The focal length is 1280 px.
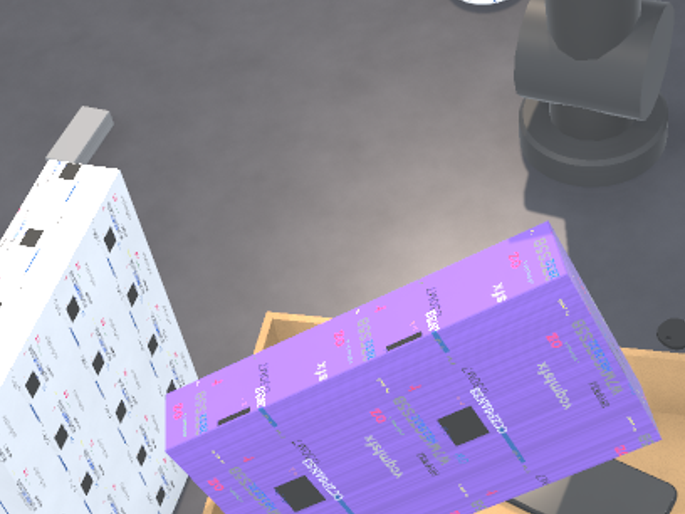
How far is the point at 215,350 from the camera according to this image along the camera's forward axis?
1119 millimetres

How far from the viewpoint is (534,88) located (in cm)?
113.6

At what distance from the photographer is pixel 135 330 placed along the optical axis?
0.903 meters

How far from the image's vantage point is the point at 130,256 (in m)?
0.878

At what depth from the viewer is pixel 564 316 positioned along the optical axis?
80.3 cm

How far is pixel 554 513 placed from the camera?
966 millimetres

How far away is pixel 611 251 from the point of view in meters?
1.133

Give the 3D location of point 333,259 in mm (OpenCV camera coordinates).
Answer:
(-9, 2, 1168)

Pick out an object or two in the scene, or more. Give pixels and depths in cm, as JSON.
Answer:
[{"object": "key", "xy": [682, 330], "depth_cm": 106.6}, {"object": "box", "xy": [64, 398], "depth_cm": 81.7}]

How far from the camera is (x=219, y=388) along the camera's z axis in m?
0.863

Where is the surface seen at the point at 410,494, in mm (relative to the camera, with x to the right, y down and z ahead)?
(47, 166, 900)
